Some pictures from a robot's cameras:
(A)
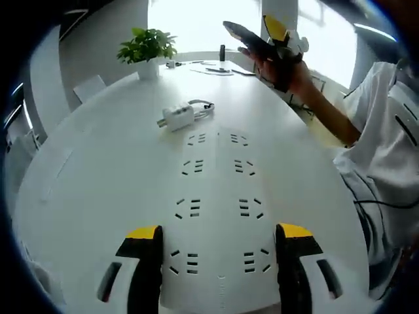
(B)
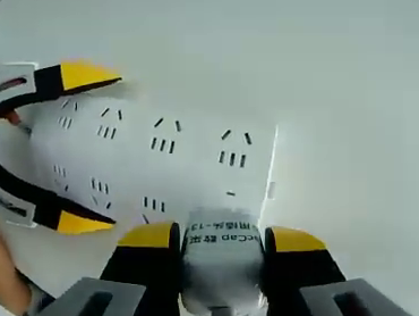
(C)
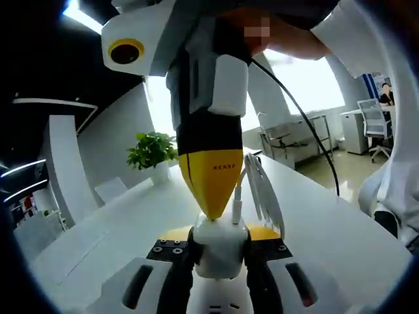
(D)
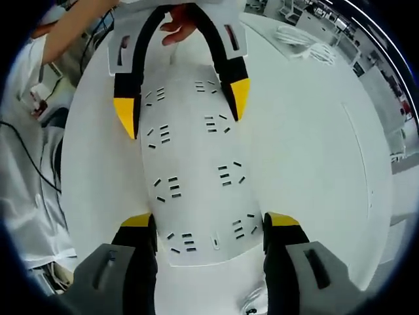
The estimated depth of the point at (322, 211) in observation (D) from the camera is 134 mm.
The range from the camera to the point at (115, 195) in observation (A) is 141 mm.
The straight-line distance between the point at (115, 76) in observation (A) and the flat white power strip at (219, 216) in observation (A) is 2800 mm.
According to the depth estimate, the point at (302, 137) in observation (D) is 156 mm from the camera.
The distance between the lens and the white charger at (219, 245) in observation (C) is 77 mm.
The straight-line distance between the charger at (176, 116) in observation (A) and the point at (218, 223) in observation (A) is 183 mm.
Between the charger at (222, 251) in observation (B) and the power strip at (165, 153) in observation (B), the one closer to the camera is the charger.
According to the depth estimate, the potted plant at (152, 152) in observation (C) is 755 mm from the camera.
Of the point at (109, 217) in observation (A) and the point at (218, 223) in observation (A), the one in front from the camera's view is the point at (218, 223) in observation (A).
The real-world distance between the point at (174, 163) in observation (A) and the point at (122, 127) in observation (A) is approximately 188 mm.
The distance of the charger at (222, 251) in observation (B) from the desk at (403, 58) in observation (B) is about 203 mm.
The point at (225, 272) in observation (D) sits 110 mm from the camera.
